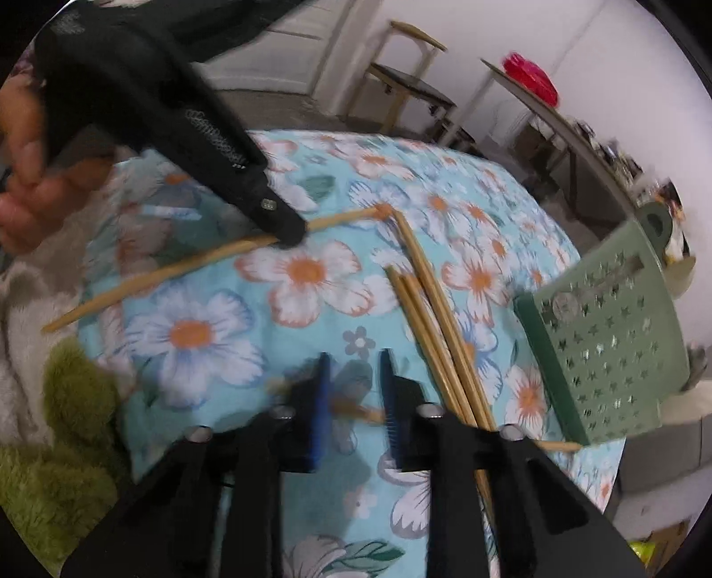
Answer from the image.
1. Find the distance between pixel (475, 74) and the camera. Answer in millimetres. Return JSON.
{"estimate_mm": 1227}
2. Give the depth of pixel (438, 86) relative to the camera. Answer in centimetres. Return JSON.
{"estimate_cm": 129.7}
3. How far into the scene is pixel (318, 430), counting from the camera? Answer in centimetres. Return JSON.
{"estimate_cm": 7.2}
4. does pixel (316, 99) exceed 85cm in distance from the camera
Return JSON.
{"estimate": true}
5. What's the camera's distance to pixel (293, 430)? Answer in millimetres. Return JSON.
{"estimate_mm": 71}
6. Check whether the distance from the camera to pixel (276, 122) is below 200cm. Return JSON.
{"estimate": true}
